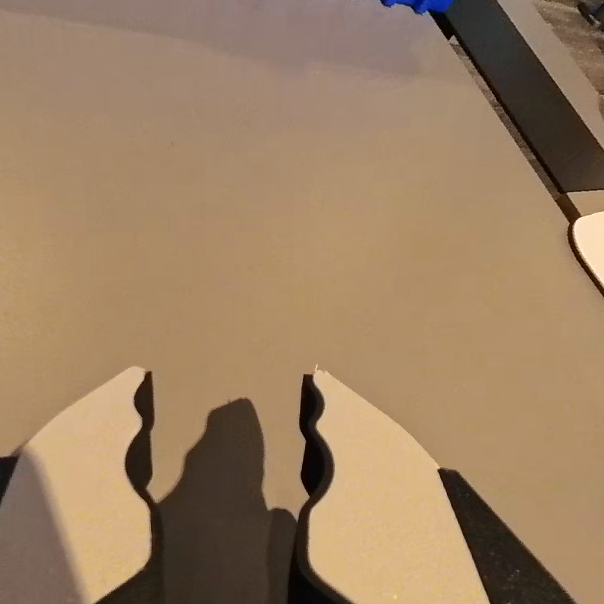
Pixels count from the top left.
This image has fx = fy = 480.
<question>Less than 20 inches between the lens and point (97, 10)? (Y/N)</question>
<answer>Y</answer>
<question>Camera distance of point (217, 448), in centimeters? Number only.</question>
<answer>15.8</answer>
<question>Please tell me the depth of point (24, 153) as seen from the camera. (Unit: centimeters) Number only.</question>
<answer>18.8</answer>
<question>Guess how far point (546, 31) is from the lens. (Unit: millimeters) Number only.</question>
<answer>549</answer>
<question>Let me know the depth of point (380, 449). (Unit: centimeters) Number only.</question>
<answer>9.8</answer>
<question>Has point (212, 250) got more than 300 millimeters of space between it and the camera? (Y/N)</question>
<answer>N</answer>
